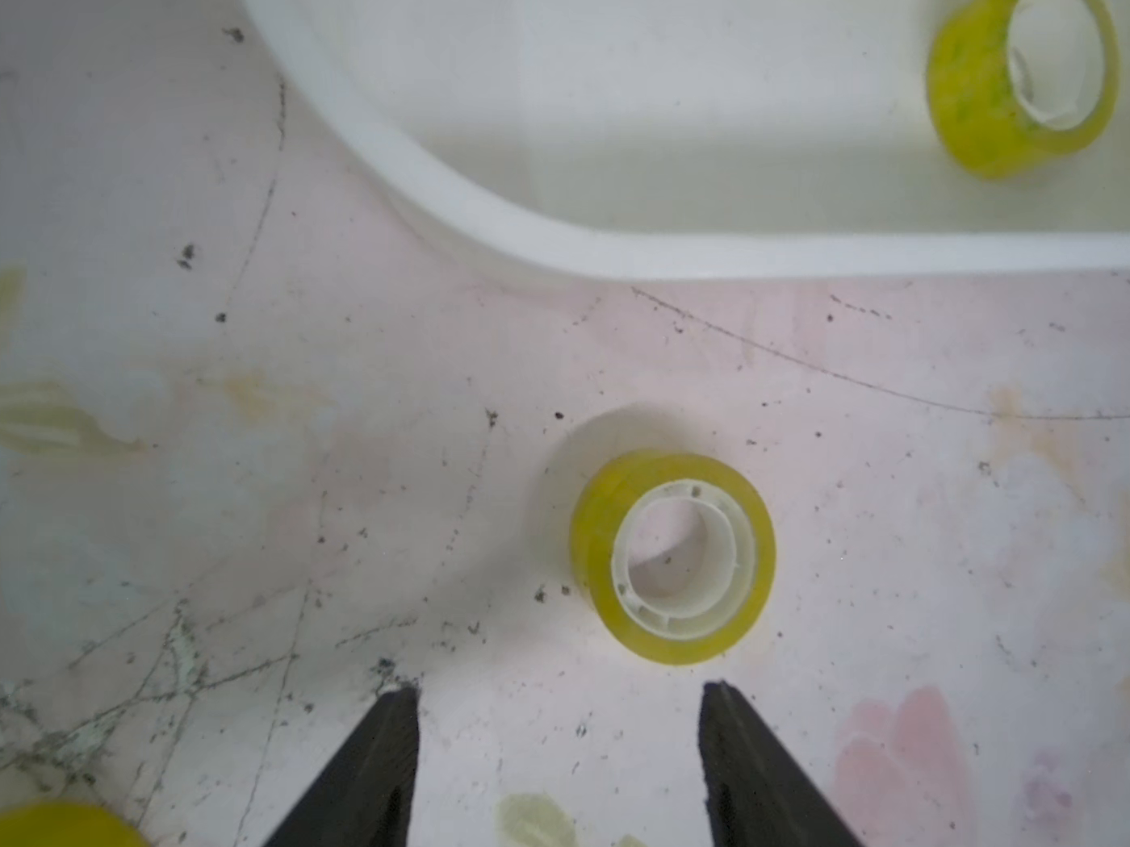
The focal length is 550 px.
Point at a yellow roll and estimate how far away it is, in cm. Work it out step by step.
Location: (679, 629)
Edges: (571, 548), (773, 569)
Size in pixels = sqrt((773 - 571)^2 + (569 - 548)^2) = 203 px
Physical size: about 4.8 cm
Depth = focal length * physical size / size in pixels = 550 * 4.8 / 203 = 13.0 cm
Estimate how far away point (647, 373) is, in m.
0.14
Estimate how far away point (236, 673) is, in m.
0.12
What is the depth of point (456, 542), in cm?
12.9
